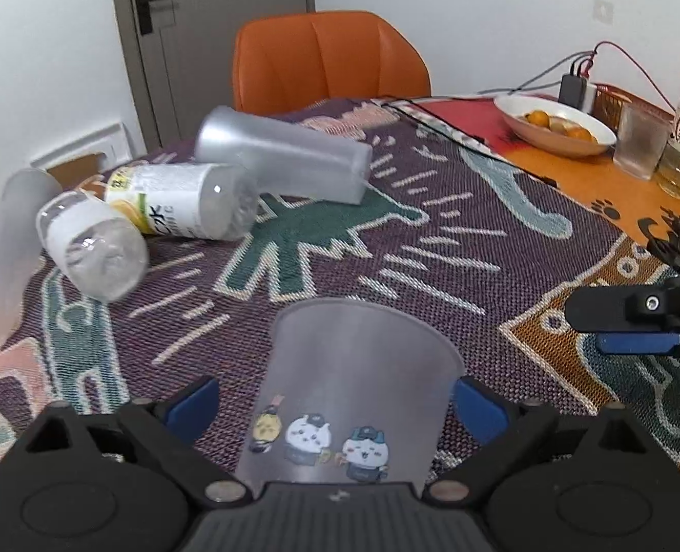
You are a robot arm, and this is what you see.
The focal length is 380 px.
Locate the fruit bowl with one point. (554,124)
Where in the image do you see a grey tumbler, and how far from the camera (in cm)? (286,155), 30.9cm
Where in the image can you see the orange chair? (329,57)
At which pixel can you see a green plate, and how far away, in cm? Not visible
